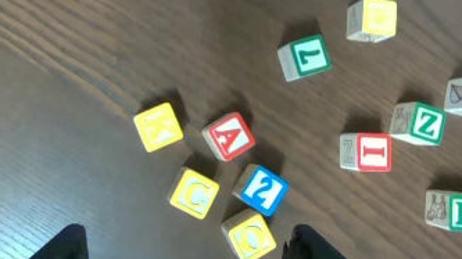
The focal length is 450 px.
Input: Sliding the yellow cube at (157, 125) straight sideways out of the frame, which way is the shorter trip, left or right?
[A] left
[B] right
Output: A
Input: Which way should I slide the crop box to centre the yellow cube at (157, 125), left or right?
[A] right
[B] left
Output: B
